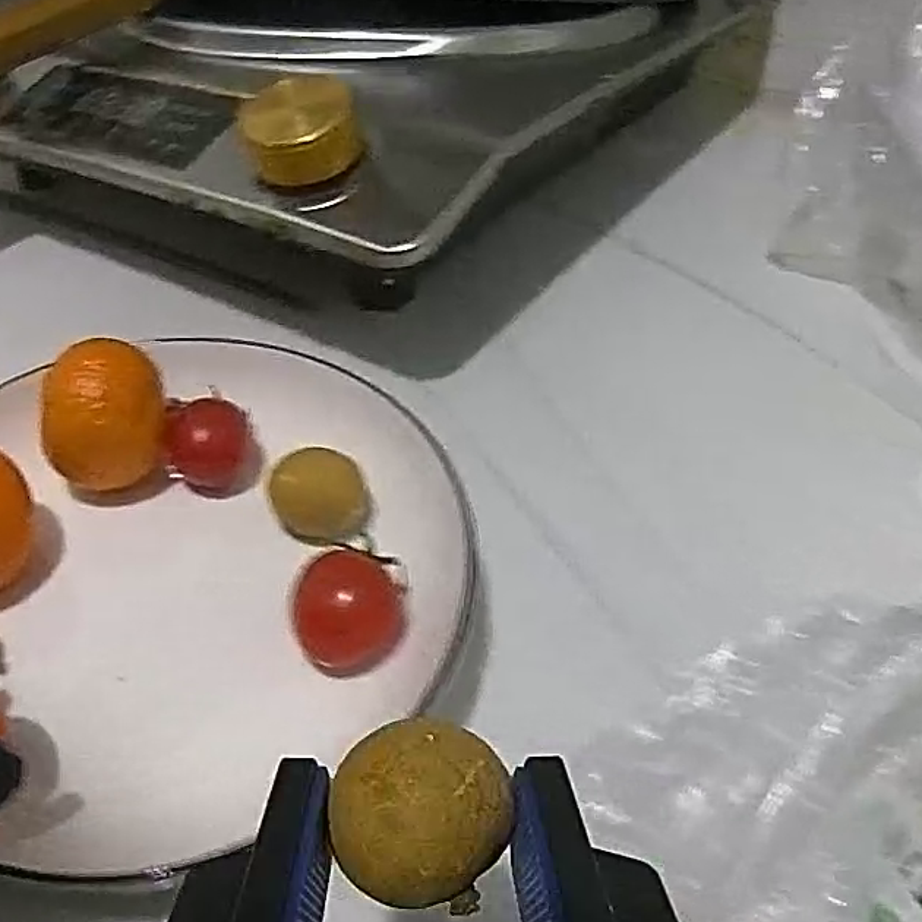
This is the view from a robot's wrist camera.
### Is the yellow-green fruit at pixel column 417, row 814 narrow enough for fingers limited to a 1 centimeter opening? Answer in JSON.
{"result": false}

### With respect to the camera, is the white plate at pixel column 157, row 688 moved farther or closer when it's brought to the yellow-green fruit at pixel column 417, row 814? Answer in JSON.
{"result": "closer"}

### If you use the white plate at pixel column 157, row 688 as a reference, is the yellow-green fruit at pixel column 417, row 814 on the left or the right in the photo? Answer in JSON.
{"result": "right"}

